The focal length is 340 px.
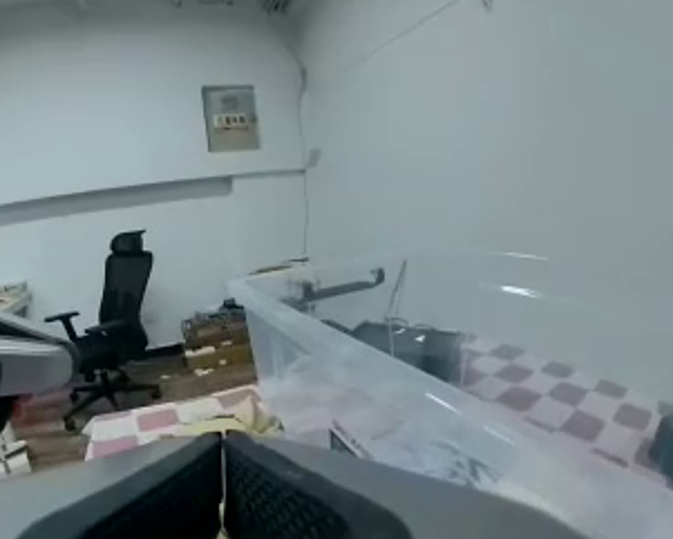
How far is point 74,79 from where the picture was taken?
1788 mm

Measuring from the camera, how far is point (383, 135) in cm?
216.1

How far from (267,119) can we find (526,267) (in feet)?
8.514

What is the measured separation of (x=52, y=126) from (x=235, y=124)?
145.1cm

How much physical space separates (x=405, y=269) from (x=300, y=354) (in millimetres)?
369

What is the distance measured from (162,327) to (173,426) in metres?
2.238

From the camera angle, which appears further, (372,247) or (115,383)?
(372,247)

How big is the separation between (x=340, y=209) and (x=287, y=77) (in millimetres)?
1263

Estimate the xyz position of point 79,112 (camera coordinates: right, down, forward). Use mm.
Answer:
(-1813, -1204, 1857)

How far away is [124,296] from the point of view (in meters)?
1.812

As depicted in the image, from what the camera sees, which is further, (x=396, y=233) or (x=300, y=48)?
(x=300, y=48)

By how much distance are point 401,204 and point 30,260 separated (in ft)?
8.886

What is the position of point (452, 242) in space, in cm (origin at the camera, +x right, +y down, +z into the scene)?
(64.2, -14.4, 191.7)

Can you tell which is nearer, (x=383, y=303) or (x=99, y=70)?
(x=383, y=303)

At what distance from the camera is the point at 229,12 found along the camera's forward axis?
2.344m

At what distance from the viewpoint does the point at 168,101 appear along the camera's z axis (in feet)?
7.262

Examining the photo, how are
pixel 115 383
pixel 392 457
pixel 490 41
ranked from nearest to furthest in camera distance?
1. pixel 392 457
2. pixel 490 41
3. pixel 115 383

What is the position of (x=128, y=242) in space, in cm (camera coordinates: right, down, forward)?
(-133.1, -18.0, 189.6)

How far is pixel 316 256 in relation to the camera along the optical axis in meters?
3.023

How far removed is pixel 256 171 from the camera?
267.8 cm

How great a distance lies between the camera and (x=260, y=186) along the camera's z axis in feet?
8.941

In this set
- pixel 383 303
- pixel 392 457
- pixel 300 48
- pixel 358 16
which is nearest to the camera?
pixel 392 457

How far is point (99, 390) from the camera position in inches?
66.01
